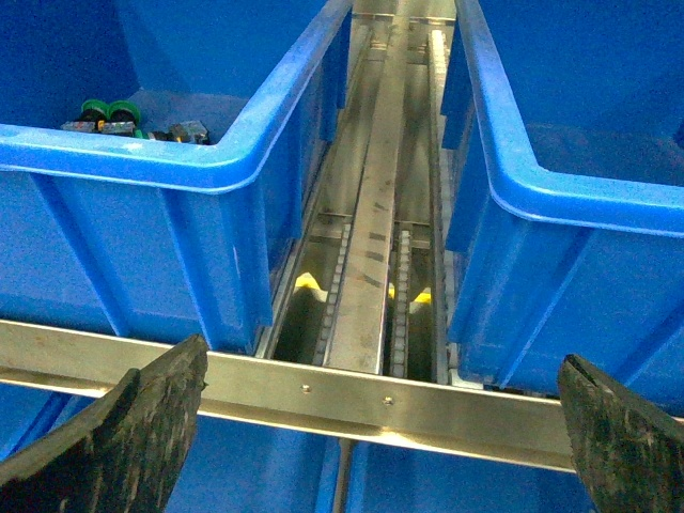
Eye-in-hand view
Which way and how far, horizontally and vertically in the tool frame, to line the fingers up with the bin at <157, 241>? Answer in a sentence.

It's 105 mm left and 33 mm down.

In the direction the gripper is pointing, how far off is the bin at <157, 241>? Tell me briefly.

Still 122 mm.

